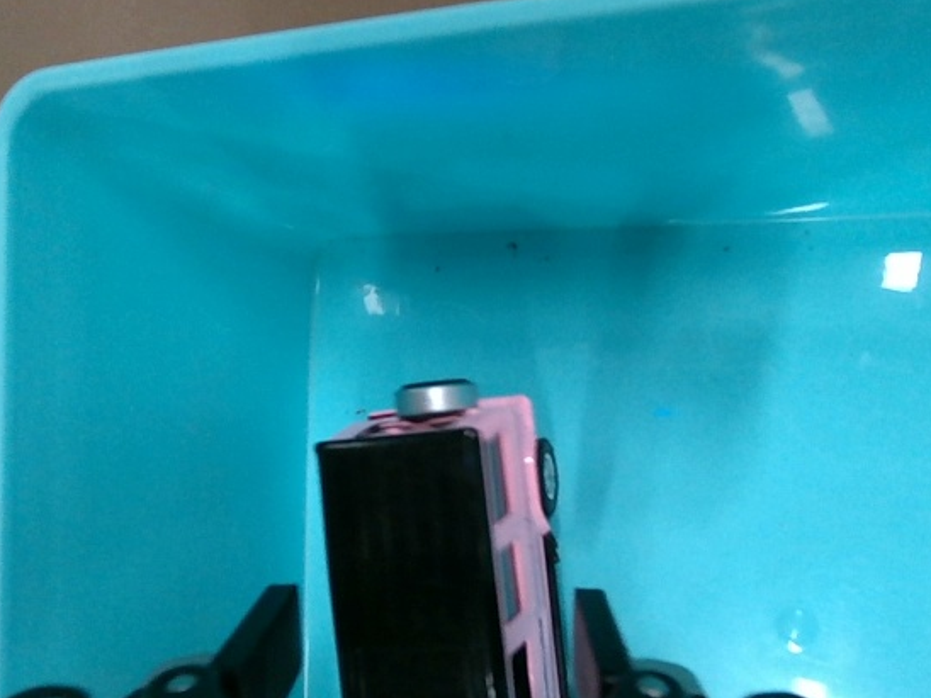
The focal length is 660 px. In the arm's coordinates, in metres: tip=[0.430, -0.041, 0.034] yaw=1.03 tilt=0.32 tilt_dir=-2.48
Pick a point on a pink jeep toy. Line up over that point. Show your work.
Pink jeep toy: at (445, 579)
Where the gripper would land: (439, 617)
Offset right in the image ≈ 0.009 m
Offset up in the image ≈ 0.017 m
Image right, in the arm's axes = (cos(yaw), sin(yaw)) = (cos(1.03), sin(1.03)) = (0.515, 0.857)
Image up, in the arm's axes = (-sin(yaw), cos(yaw)) = (-0.857, 0.515)
Move = offset right * image right + offset up * image up = 0.009 * (0.515, 0.857) + 0.017 * (-0.857, 0.515) = (-0.010, 0.016) m
New position = tip + move = (0.430, -0.041) + (-0.010, 0.016) = (0.420, -0.025) m
Length of the move = sqrt((-0.010)^2 + 0.016^2) = 0.019 m
Already lined up (within 0.02 m)? 0.019 < 0.02, so yes
